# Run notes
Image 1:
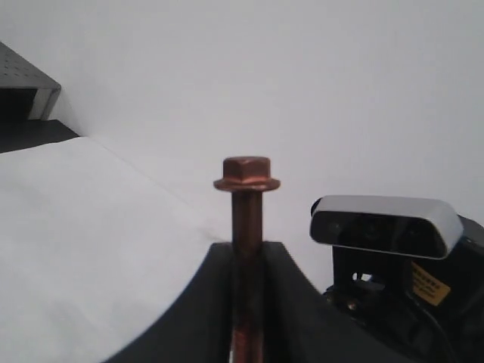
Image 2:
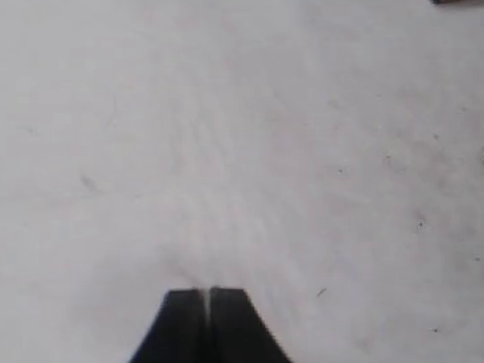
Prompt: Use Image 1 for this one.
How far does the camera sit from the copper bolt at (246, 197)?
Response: approx. 10.4 cm

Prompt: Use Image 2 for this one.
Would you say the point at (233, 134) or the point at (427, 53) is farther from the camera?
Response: the point at (427, 53)

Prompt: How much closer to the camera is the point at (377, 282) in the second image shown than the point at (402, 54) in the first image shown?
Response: 18.7 cm

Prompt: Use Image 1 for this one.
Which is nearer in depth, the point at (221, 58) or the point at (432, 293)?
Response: the point at (432, 293)

